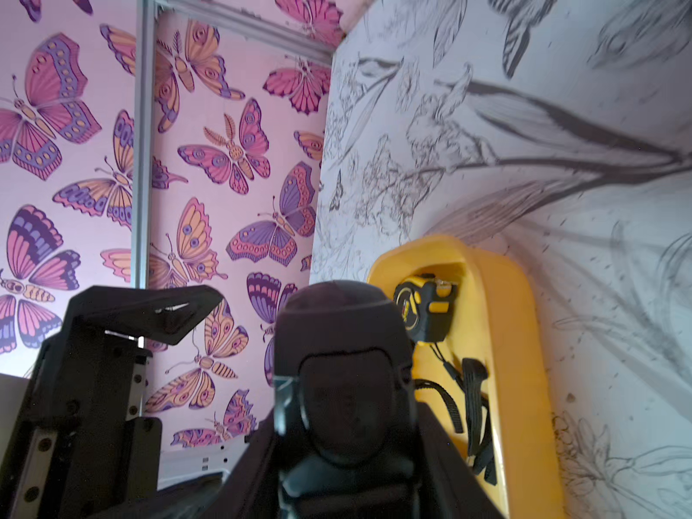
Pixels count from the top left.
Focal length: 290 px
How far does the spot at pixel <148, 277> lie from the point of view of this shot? 0.689 metres.
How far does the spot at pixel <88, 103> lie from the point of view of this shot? 0.602 metres.
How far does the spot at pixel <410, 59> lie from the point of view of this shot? 0.376 metres.
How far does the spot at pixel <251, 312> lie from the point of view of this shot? 0.801 metres.
